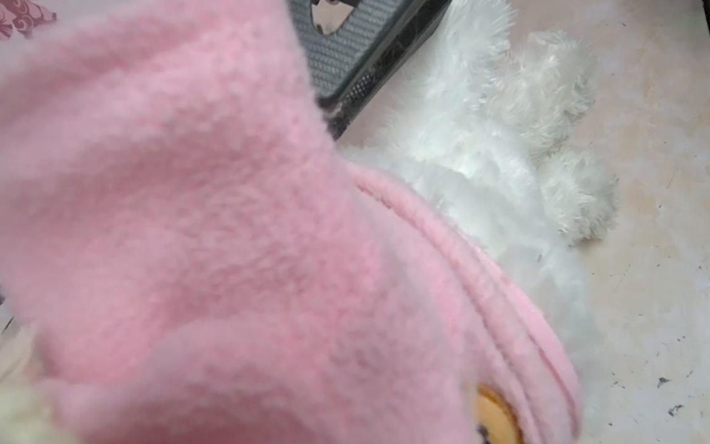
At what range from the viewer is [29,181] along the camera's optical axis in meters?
0.05

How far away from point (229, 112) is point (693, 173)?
13.73 inches

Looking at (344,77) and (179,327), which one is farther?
(344,77)

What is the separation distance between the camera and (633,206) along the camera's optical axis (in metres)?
0.29

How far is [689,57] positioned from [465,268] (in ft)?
1.29

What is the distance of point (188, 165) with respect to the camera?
0.159ft

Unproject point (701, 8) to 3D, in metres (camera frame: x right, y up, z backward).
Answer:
(0.299, 0.171, -0.367)

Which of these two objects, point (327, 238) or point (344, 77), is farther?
point (344, 77)

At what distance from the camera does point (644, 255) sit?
0.27 metres

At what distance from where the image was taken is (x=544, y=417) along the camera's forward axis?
69 mm

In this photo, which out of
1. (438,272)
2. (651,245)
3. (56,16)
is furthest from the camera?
(56,16)

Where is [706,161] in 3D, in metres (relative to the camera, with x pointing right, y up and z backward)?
(0.244, 0.038, -0.292)

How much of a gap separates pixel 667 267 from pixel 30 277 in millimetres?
320

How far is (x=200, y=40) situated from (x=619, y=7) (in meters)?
0.48

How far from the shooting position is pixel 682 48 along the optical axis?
0.35 meters

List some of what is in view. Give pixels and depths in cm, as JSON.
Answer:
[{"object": "shirt", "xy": [201, 234], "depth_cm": 5.0}]

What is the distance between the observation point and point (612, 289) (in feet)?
0.88

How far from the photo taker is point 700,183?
0.939 ft
